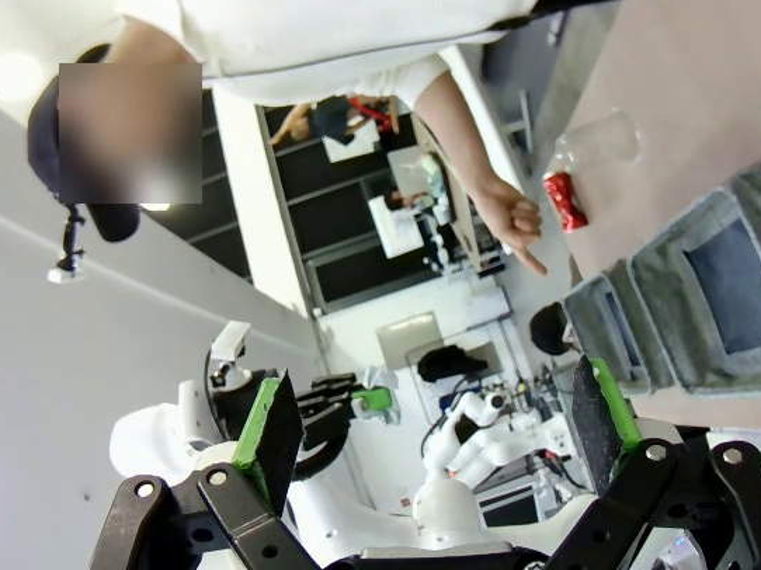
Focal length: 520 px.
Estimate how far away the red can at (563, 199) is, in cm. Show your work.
True size ≈ 12.0 cm
Edge pixels: (553, 172), (575, 228)
Apparent size = sqrt((575 - 553)^2 + (228 - 172)^2) = 60 px
Depth = focal length * true size / apparent size = 520 * 12.0 / 60 = 104.0 cm
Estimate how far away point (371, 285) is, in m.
5.625
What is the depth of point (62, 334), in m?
1.740
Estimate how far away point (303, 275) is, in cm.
546.5
